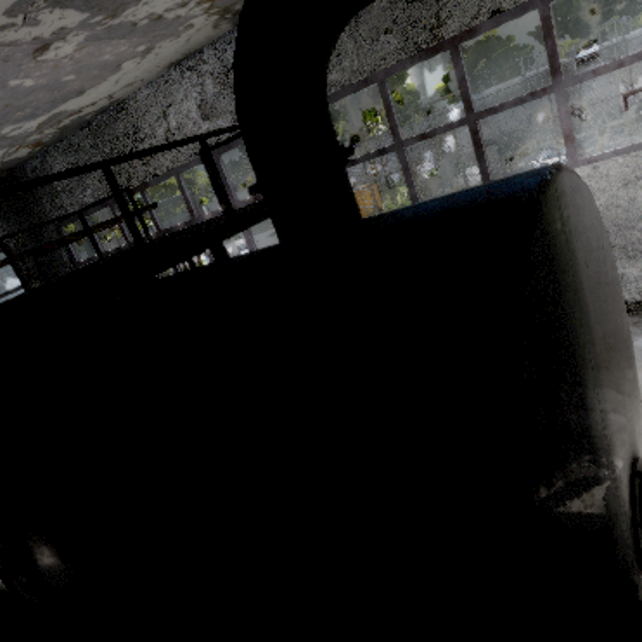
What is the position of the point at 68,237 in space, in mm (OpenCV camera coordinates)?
(-5026, -1605, 10709)

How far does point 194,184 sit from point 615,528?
194ft

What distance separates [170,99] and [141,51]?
2368 mm

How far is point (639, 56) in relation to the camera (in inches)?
329

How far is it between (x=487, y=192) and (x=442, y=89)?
143ft

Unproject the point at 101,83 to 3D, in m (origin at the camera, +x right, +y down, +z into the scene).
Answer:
(-4.30, -4.54, 10.80)

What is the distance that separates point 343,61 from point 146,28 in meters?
3.39

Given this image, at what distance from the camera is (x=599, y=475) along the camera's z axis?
3.24 metres

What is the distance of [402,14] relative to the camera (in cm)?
946

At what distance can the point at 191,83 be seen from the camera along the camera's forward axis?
38.7 feet

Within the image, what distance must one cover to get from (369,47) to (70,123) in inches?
290

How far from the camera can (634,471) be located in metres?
4.17

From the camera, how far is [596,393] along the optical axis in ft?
11.2

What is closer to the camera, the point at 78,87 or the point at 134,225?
the point at 134,225

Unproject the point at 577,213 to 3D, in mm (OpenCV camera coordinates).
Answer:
(1520, -625, 3539)

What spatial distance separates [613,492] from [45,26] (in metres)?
8.06

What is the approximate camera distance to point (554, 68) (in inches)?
348

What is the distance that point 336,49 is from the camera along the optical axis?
10.2 meters

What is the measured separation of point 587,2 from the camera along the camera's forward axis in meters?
37.5
